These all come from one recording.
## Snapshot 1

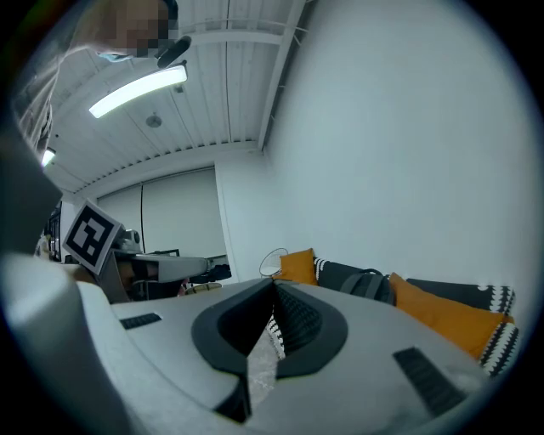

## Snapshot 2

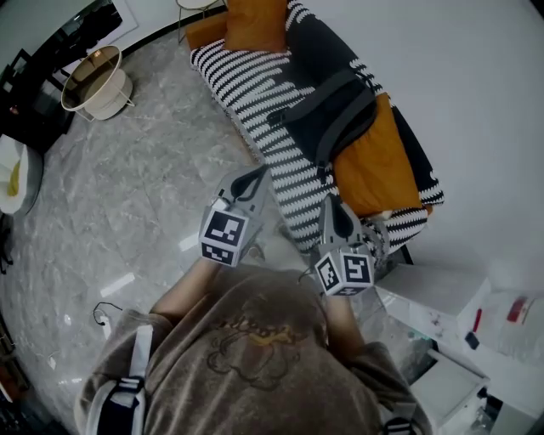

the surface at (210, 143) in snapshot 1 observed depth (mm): 2111
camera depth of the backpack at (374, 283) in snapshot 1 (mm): 435
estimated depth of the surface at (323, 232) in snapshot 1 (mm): 1135
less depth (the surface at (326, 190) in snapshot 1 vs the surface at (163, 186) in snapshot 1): surface at (326, 190) in snapshot 1
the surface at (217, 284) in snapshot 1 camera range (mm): 1732
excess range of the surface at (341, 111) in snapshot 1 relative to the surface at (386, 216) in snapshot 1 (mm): 107
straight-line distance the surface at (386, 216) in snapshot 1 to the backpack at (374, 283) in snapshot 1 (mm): 348
